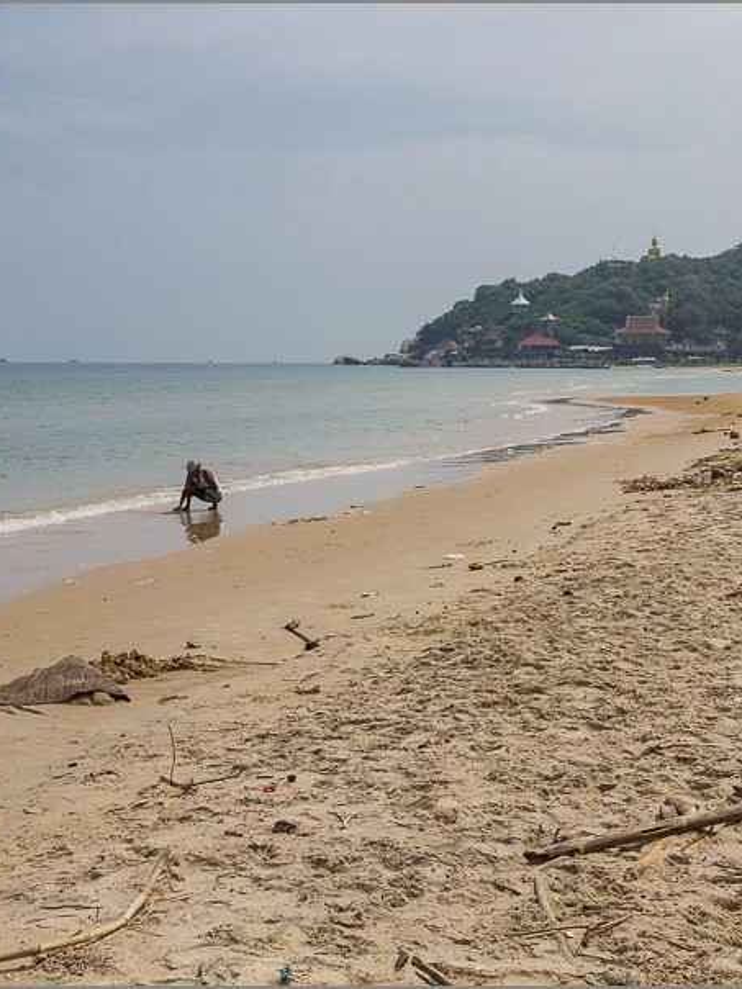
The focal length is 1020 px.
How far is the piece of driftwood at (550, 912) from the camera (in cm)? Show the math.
Edges: (534, 874), (568, 958)
True size ≈ 34.4 cm
Apparent size = √((568 - 534)² + (958 - 874)²) = 91 px
Depth = focal length × true size / apparent size = 1020 × 34.4 / 91 = 385.6 cm
